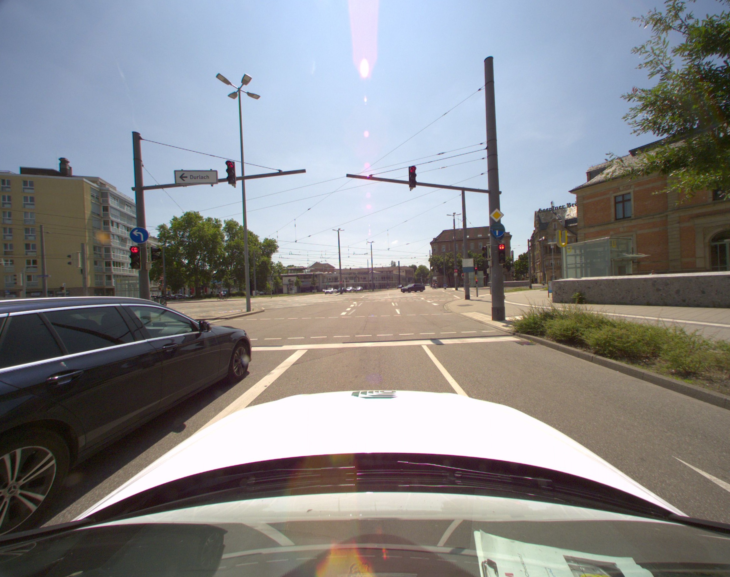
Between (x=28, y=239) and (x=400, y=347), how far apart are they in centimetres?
7319

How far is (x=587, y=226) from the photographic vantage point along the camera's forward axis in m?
29.2

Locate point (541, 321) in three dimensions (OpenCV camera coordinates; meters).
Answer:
(4.80, 0.97, 7.67)

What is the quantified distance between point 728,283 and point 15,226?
83441 mm

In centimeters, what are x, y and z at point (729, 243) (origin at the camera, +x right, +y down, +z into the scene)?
(3213, -379, 2444)

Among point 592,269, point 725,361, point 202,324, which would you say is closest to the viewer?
point 202,324

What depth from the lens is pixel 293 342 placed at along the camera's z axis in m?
7.77

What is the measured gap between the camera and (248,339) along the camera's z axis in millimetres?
4951

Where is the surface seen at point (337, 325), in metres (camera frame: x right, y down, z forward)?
(-1.36, 1.56, 11.26)

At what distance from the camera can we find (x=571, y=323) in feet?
21.6

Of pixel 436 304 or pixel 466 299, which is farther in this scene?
pixel 466 299

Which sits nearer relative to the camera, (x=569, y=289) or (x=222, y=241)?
(x=569, y=289)

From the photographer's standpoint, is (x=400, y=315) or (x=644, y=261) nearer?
(x=400, y=315)

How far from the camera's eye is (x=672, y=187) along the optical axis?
508 cm

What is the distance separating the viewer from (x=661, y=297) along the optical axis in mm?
12128

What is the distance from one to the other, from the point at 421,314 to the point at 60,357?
13.6 meters

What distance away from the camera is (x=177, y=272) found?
60069 mm

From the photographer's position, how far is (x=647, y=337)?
17.2ft

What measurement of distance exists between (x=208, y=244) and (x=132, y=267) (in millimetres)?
18890

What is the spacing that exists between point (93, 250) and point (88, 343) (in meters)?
69.5

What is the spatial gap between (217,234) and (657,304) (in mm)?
66825

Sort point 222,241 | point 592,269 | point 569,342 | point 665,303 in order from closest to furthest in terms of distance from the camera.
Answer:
point 569,342 → point 665,303 → point 592,269 → point 222,241

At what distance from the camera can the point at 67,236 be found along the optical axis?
48.8m
